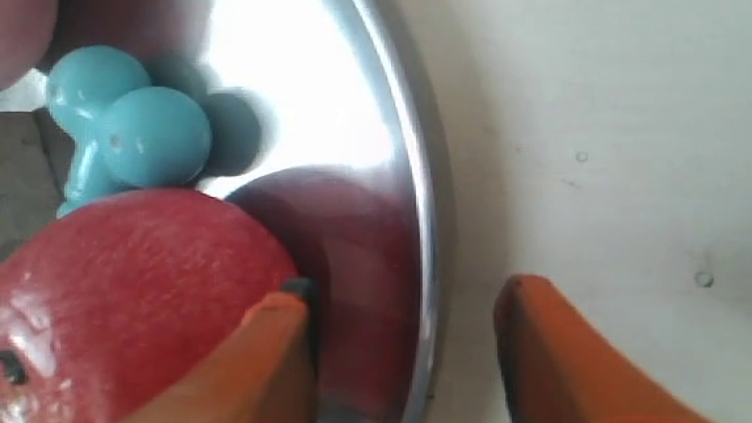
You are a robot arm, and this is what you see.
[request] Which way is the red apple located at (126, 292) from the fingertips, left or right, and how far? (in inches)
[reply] Left: 2.5 inches.
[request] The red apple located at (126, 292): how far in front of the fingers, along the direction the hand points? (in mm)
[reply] Roughly 25 millimetres.
